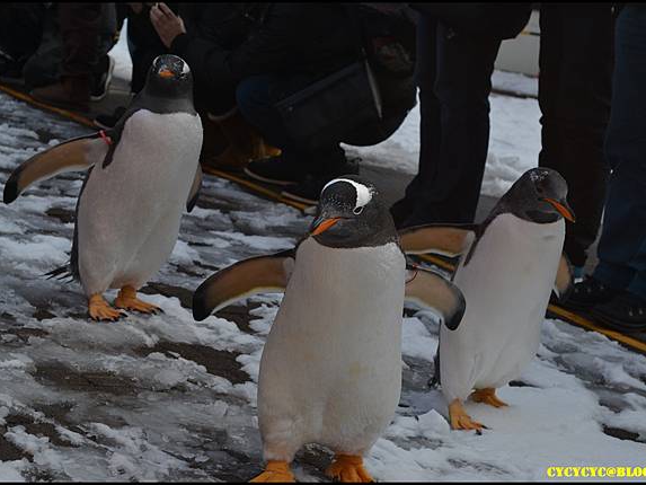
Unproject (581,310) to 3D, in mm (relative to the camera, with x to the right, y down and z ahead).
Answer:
(889, 235, 7557)

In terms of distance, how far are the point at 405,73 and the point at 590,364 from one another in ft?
11.0

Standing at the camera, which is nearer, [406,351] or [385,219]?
[385,219]

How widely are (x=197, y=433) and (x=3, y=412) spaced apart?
0.42m

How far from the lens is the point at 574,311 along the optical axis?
7.56 meters

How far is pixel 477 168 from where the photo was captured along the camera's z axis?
8197 mm

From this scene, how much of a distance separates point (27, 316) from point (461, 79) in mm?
2773

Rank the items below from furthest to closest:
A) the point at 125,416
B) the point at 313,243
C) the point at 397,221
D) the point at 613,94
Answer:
the point at 397,221 → the point at 613,94 → the point at 125,416 → the point at 313,243

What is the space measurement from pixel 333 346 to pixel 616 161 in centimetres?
368

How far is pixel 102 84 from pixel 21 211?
677 centimetres

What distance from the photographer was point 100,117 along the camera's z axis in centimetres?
1215

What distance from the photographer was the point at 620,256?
24.6ft

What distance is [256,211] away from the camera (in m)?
9.23

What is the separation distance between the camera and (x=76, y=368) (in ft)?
16.5

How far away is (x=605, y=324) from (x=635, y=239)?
328 millimetres

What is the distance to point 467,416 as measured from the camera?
5157 millimetres

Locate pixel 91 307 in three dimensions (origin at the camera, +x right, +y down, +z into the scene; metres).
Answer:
(-0.61, 0.17, 5.80)

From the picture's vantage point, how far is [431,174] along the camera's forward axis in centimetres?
881

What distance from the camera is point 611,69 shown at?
7354 mm

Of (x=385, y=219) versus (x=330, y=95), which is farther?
(x=330, y=95)

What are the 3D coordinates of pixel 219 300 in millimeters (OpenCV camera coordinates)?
(-199, 111, 4207)

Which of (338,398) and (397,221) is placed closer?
(338,398)

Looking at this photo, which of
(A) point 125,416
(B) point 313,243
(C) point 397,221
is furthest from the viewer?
(C) point 397,221
